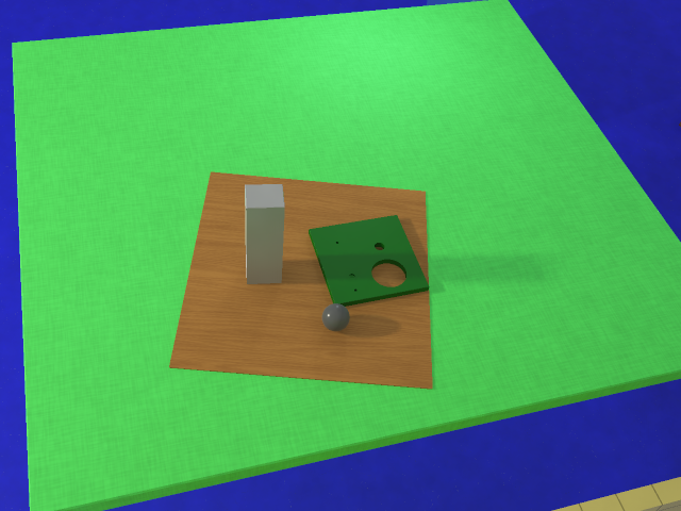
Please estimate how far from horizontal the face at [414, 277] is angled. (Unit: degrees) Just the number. 0
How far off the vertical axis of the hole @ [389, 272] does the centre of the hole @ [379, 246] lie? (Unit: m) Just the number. 0.05
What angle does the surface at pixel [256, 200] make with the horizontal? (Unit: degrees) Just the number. 0
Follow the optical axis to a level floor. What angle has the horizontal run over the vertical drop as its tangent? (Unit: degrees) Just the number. 40
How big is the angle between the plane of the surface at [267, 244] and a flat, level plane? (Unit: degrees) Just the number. 90
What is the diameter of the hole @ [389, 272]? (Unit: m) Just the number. 0.05
